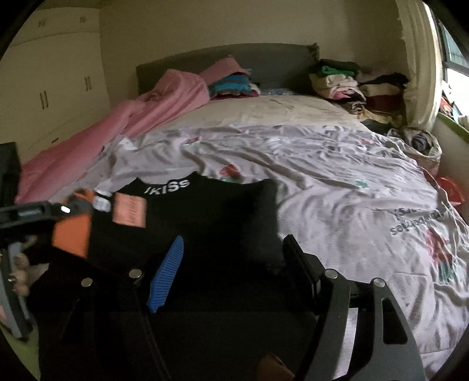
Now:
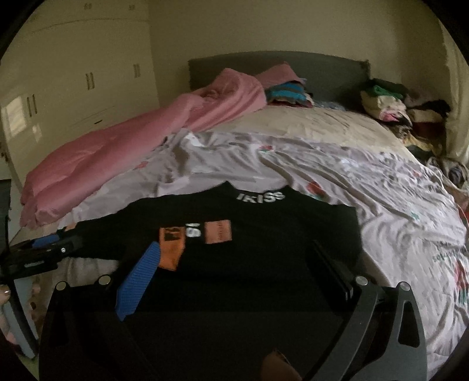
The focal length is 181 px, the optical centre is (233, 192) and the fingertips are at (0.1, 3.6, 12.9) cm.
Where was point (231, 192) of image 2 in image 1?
[140, 187]
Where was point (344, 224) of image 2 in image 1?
[261, 203]
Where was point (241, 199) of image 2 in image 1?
[148, 192]
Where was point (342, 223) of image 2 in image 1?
[258, 202]
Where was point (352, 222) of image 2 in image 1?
[268, 199]
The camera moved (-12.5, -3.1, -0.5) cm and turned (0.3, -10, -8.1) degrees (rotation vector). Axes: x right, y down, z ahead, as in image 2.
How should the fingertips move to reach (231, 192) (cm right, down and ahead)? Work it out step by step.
Same point in image 1: (140, 187)
Lens distortion: too large to triangulate
Depth: about 37.2 cm
Right of the camera = (x - centre x) * depth / focal length = (231 - 233) * 37.2 / 181 = -0.4 cm
Down from the camera = (y - centre y) * depth / focal length = (192 - 192) * 37.2 / 181 = 0.0 cm
From the fingertips = (right, down, depth) - fingertips = (-0.4, 0.0, 37.2) - (0.1, 3.6, 12.9) = (-0.5, -3.6, 24.3) cm
Is that point where the fingertips would close? no
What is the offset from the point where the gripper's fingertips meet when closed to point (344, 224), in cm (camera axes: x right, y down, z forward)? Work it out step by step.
Same point in image 1: (261, 203)
Lens distortion: too large to triangulate
Depth: about 27.2 cm
Right of the camera: about 19.8 cm
Down from the camera: about 5.7 cm
From the fingertips = (right, down, depth) - fingertips = (19.8, 5.7, 27.2) - (0.1, 3.6, 12.9) = (19.7, 2.1, 14.3) cm
Is that point where the fingertips would close? no
